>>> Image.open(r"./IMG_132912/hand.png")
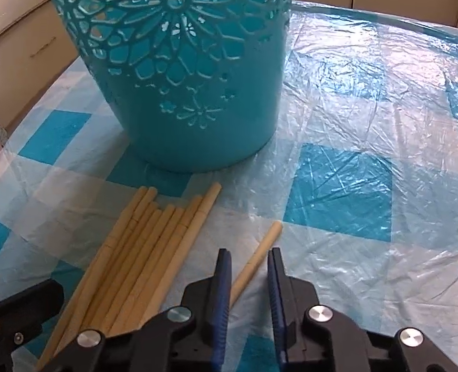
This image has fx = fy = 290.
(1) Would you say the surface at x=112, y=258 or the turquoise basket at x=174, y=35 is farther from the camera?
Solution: surface at x=112, y=258
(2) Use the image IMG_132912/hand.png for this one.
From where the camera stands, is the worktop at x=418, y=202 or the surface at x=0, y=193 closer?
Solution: worktop at x=418, y=202
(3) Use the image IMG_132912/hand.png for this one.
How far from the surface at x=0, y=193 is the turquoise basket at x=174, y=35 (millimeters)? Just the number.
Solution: 192
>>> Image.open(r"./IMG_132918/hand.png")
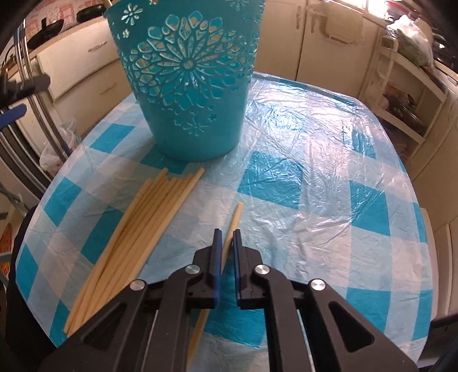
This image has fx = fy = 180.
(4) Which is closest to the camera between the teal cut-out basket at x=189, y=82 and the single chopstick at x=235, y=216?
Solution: teal cut-out basket
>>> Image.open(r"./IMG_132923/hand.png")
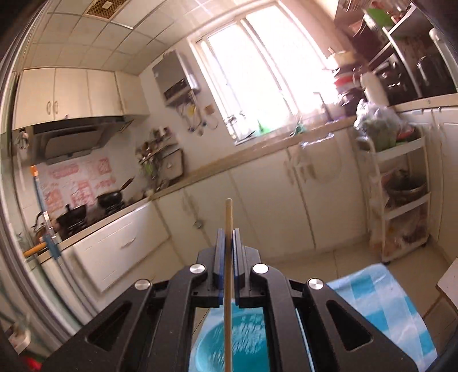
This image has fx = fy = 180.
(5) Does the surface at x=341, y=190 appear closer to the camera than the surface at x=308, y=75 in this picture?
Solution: yes
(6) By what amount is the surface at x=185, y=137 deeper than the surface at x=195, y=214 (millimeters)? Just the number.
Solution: 458
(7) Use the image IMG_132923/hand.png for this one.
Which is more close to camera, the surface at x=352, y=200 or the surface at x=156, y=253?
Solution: surface at x=352, y=200
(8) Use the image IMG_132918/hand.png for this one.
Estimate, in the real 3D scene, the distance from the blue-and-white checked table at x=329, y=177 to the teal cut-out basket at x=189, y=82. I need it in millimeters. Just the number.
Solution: 156
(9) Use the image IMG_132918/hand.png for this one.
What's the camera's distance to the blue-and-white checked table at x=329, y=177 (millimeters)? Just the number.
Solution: 163
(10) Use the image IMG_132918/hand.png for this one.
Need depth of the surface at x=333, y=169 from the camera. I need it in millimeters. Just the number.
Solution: 170
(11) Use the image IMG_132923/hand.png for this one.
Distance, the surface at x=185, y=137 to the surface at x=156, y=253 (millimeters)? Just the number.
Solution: 1139
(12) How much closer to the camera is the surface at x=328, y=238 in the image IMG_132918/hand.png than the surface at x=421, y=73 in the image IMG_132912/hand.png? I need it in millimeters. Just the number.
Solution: 76
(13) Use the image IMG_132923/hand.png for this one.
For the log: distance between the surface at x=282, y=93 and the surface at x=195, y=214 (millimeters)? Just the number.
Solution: 1237
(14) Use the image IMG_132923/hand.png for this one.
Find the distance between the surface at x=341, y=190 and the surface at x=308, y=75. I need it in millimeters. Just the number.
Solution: 1080
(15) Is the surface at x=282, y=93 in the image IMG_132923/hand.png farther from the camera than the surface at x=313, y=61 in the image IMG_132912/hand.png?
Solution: yes
